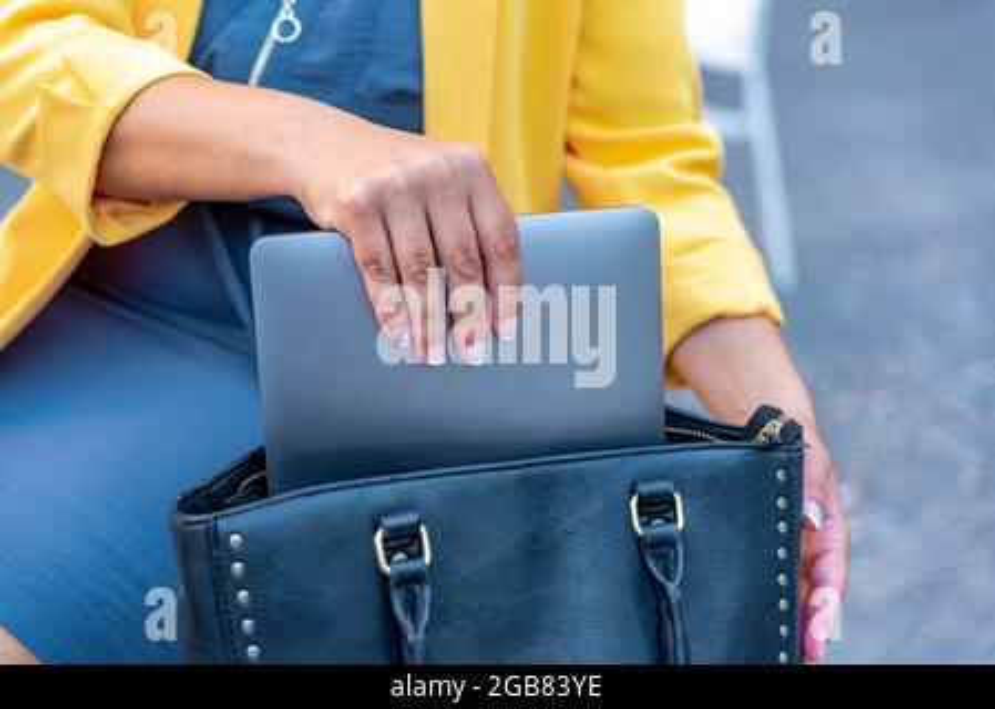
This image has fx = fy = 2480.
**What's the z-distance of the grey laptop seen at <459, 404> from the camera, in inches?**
I'd say 50.9 inches.

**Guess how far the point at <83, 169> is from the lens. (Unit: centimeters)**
I'd say 137.6 centimeters.

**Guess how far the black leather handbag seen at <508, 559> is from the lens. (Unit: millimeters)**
Its depth is about 1288 millimeters.

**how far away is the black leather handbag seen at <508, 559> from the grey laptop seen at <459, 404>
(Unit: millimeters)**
I'd say 84 millimeters.

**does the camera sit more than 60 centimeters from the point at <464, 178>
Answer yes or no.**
Yes

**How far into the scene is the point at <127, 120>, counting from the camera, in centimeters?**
It's roughly 135.9 centimeters from the lens.

